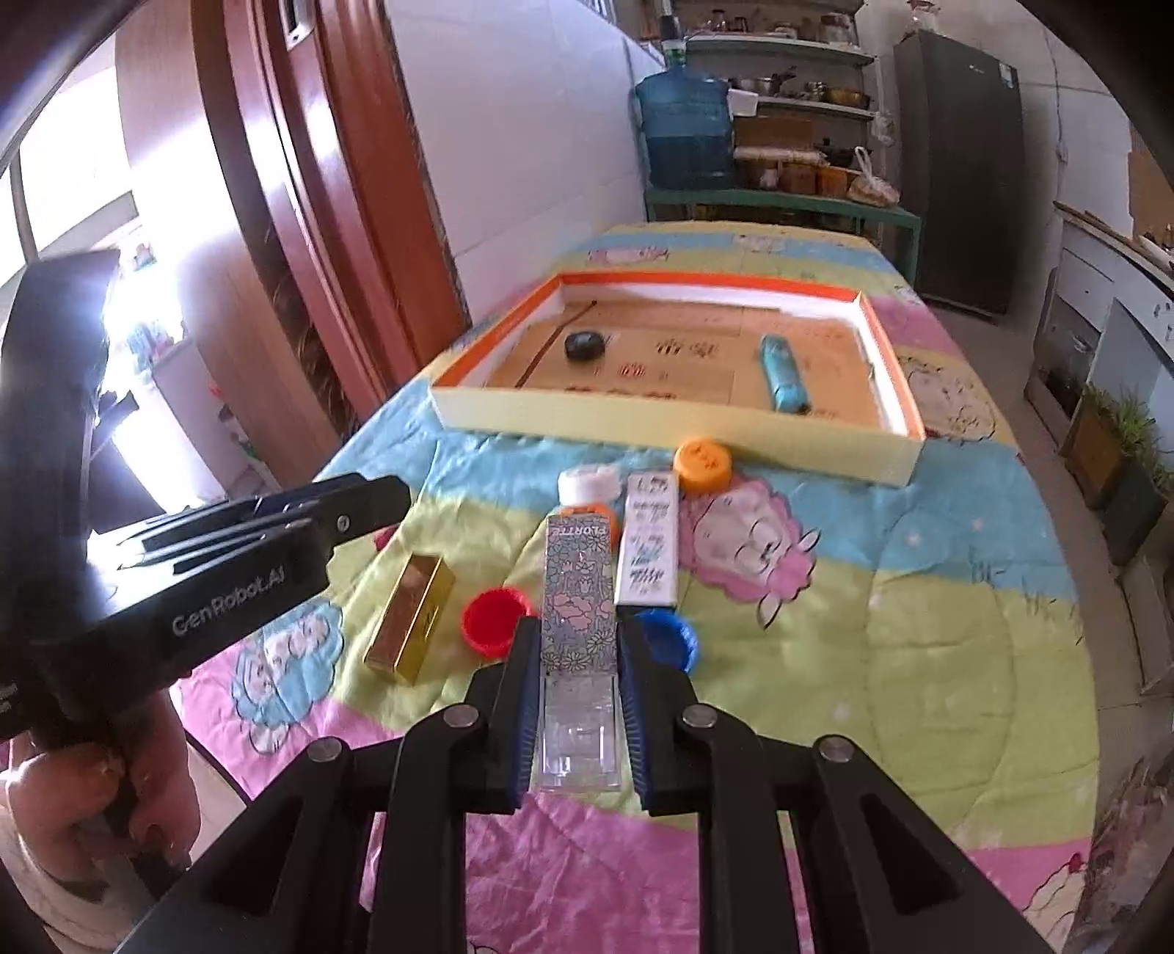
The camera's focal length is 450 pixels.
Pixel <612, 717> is 0.057 m above the table.
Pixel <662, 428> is 0.016 m above the table.
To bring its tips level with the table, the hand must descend 0.046 m.
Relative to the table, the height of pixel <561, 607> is 0.061 m.
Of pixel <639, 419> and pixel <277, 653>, pixel <277, 653> is lower.
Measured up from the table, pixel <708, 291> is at 0.017 m.
